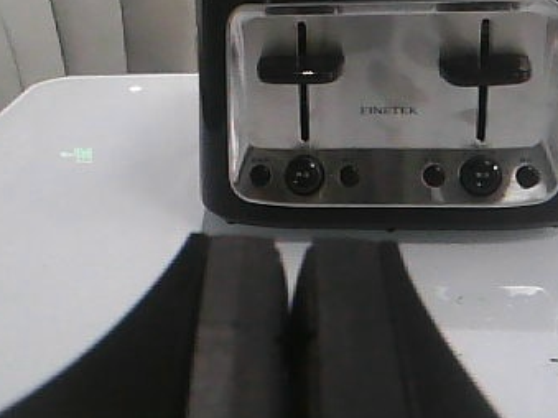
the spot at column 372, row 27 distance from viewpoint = 49.3 cm
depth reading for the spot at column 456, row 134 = 52.0 cm
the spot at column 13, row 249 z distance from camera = 56.5 cm
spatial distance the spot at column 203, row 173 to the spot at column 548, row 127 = 22.9 cm
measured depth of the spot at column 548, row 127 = 50.8 cm
